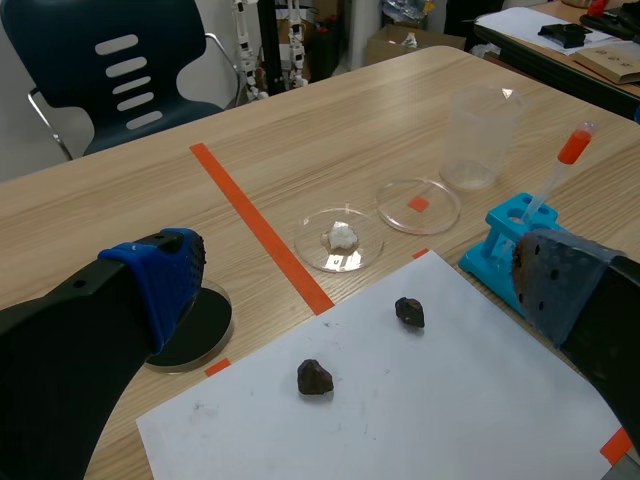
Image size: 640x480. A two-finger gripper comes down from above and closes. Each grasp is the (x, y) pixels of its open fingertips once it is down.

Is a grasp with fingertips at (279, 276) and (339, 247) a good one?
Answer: No

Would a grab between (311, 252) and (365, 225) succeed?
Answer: Yes

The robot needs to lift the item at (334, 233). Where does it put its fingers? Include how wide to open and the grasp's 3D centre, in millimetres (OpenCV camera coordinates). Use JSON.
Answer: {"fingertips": [[318, 239], [367, 240]], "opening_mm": 50, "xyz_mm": [20, -8, 402]}

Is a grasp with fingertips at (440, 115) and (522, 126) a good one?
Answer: Yes

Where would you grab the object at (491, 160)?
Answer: [[440, 117], [524, 132]]

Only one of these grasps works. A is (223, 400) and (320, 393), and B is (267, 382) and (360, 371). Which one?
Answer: B

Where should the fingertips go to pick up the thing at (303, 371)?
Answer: [[284, 384], [346, 378]]

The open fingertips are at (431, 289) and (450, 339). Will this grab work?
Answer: No

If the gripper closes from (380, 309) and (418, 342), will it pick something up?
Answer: No

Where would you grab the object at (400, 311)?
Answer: [[385, 319], [432, 313]]

